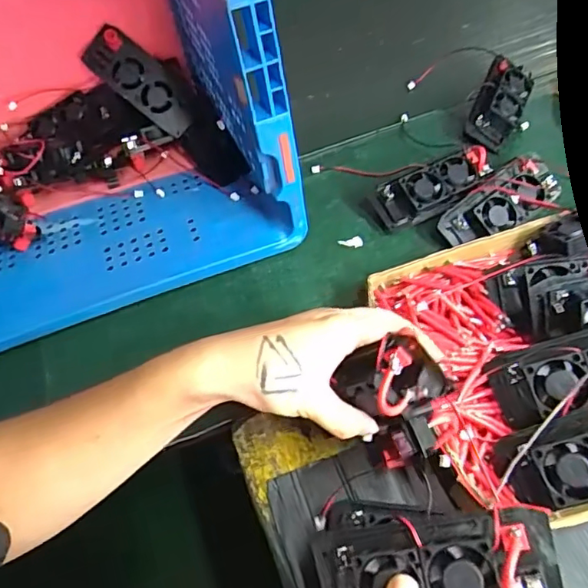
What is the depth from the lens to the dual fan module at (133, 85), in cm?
63.3
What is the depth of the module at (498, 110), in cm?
63.7
